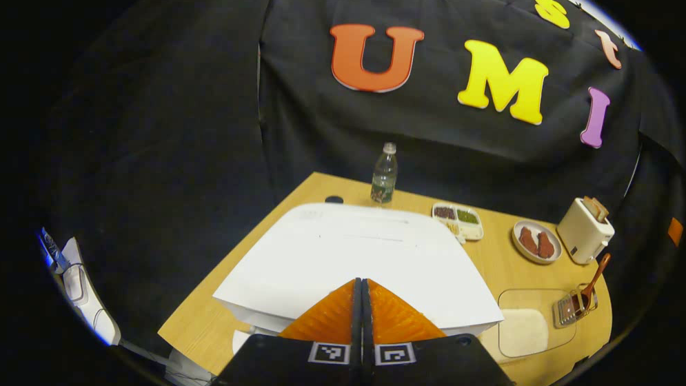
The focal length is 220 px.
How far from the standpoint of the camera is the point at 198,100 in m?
0.51

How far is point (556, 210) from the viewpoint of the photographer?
0.57 meters

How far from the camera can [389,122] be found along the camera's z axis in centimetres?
67.3

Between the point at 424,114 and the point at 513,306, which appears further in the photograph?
the point at 424,114

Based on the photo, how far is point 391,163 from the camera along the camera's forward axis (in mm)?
492

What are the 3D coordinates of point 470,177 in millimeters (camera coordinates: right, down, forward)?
(454, -63, 691)

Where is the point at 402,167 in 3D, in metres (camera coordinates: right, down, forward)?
(0.206, -0.102, 0.733)

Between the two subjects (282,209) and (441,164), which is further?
(441,164)

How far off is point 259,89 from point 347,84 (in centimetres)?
32.3

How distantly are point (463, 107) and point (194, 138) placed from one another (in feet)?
2.82

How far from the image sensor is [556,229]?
476 mm

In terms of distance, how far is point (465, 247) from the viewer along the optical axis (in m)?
0.45

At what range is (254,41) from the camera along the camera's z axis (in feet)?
1.80

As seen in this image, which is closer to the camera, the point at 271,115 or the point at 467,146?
the point at 467,146

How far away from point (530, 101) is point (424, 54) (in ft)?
1.36

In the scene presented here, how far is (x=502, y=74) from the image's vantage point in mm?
477

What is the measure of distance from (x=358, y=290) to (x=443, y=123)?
67.4 centimetres

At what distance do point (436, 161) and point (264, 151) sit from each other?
640 mm

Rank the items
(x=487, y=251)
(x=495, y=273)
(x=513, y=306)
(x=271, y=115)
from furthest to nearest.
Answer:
(x=271, y=115) > (x=487, y=251) > (x=495, y=273) > (x=513, y=306)

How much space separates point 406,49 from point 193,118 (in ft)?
2.30

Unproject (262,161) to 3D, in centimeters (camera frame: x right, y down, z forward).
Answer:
(-31.9, -13.7, 81.8)

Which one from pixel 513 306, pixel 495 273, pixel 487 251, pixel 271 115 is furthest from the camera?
pixel 271 115

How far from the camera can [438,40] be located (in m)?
0.49
